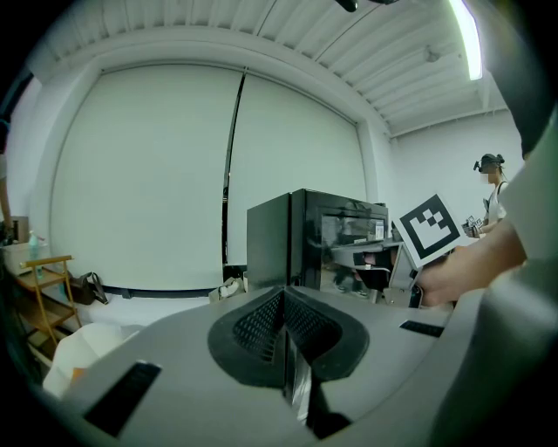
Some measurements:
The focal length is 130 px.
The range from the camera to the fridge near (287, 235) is 24.0cm.
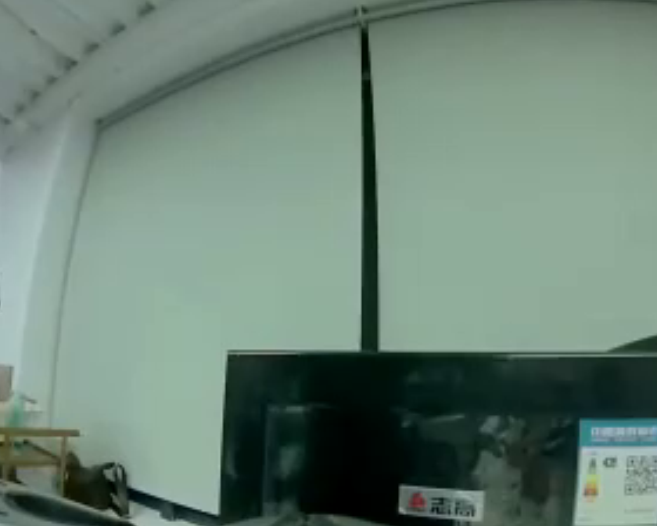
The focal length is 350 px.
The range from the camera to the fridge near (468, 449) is 19.7cm.
